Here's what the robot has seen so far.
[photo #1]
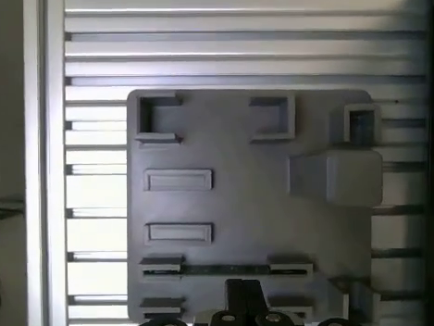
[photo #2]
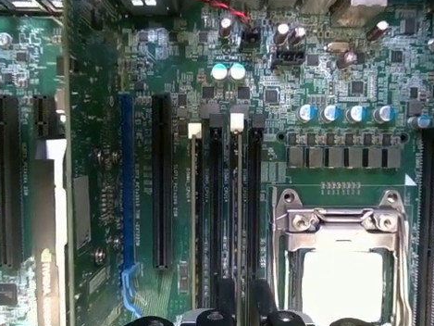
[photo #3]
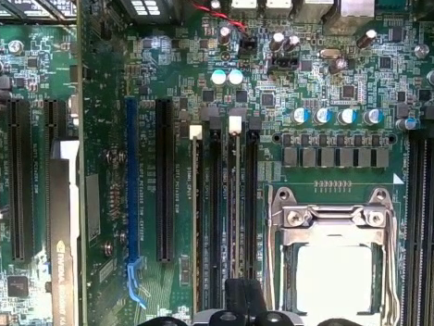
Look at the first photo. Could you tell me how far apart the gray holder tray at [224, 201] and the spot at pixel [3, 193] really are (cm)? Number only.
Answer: 108.5
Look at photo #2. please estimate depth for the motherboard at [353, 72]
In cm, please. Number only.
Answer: 19.5
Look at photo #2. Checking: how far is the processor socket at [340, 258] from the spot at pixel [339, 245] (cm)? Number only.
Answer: 0.7
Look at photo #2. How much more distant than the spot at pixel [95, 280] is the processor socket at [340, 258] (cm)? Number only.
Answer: 4.4
